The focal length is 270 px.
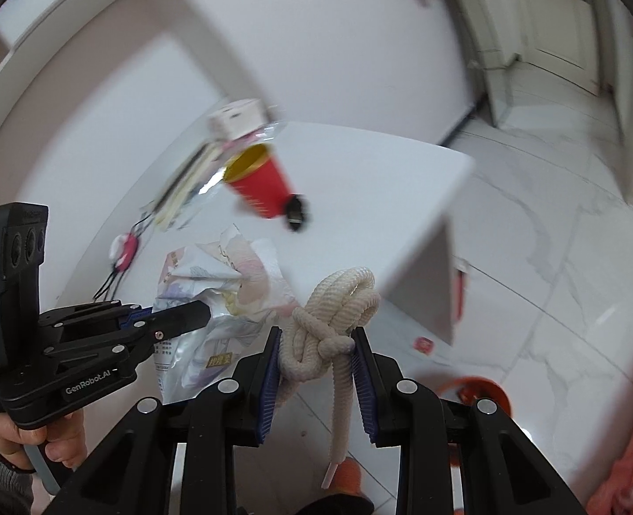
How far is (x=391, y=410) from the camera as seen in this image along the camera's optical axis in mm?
69

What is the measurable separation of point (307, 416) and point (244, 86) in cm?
99.7

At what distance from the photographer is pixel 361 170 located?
312 mm

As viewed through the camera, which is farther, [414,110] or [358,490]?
[414,110]

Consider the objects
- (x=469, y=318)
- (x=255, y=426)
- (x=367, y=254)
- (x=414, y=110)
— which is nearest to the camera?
(x=255, y=426)

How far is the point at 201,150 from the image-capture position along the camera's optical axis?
1.631ft

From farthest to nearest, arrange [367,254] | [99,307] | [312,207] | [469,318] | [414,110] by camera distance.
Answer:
[414,110]
[469,318]
[312,207]
[367,254]
[99,307]

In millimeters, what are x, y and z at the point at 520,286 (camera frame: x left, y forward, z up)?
(-712, 750, -94)

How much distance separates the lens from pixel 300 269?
10.71 inches

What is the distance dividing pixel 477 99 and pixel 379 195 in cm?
165.0

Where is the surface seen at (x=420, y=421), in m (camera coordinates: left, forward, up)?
(-0.029, 0.060, -0.044)

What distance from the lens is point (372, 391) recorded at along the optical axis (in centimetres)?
7.7

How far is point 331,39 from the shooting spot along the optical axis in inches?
25.50

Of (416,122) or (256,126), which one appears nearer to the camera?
(256,126)

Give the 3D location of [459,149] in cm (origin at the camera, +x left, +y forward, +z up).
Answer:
(-75.4, 121.7, 57.7)

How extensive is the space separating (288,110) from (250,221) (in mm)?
510

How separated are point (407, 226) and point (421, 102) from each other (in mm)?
1083

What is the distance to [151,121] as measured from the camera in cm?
49.1

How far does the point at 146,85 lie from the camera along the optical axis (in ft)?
1.438

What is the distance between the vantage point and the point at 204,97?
0.542 meters

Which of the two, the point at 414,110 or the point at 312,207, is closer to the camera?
the point at 312,207

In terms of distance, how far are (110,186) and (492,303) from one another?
1170 mm

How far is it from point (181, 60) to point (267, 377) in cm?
69.9
